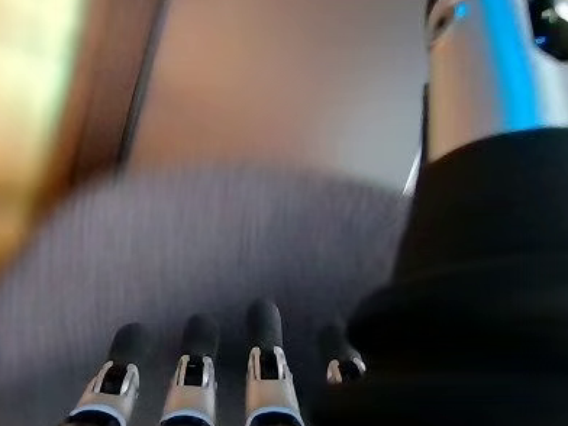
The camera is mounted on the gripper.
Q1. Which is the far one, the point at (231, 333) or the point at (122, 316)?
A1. point at (231, 333)

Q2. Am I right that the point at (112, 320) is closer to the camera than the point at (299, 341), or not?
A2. Yes.

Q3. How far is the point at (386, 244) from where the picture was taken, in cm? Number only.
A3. 74.8

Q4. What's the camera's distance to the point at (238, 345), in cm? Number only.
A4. 75.7

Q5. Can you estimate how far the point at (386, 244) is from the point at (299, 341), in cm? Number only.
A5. 21.4

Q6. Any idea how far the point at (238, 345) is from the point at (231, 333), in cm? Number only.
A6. 2.7

